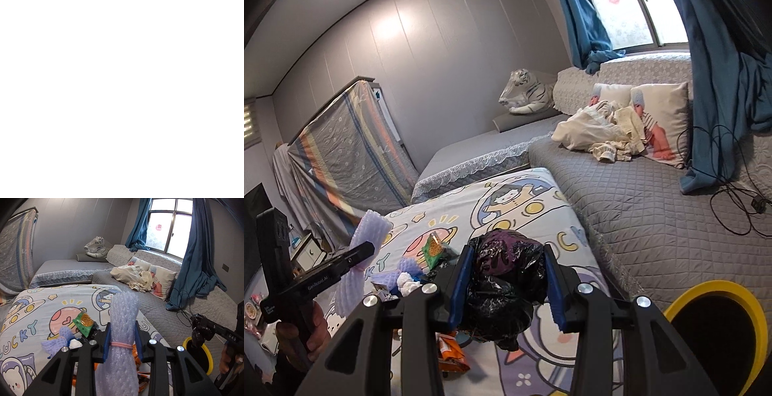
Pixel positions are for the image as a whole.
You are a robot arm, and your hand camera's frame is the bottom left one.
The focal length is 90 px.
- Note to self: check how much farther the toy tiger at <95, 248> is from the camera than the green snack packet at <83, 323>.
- It's 1518 millimeters deeper.
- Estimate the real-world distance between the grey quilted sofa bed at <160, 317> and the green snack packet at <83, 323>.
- That's roughly 584 millimeters.
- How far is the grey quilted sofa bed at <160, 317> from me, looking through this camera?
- About 683 millimeters.
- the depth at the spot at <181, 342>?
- Somewhere near 489 millimeters.
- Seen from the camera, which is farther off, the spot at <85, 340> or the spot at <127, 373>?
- That would be the spot at <85, 340>.
